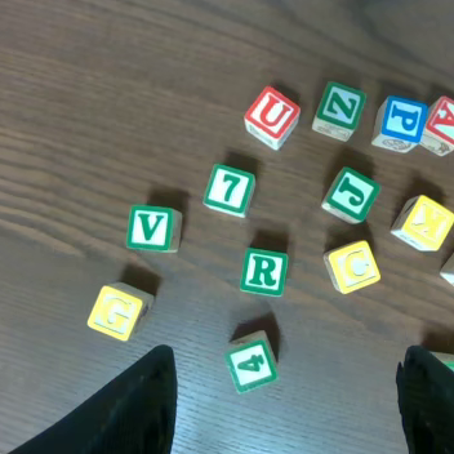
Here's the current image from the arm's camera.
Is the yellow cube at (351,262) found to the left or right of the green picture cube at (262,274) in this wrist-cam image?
Right
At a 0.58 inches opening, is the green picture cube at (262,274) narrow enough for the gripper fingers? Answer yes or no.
No
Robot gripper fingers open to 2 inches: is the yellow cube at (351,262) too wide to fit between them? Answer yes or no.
No
